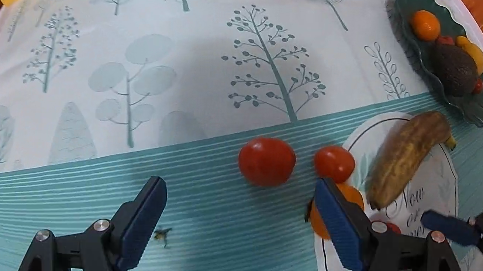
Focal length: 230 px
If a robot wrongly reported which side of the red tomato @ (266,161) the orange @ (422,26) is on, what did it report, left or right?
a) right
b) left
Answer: b)
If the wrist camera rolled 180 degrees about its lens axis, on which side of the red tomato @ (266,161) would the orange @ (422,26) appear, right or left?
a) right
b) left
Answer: b)
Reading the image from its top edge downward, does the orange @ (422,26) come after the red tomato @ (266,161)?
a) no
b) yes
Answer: a)
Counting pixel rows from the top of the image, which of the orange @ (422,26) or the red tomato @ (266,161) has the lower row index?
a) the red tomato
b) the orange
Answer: b)
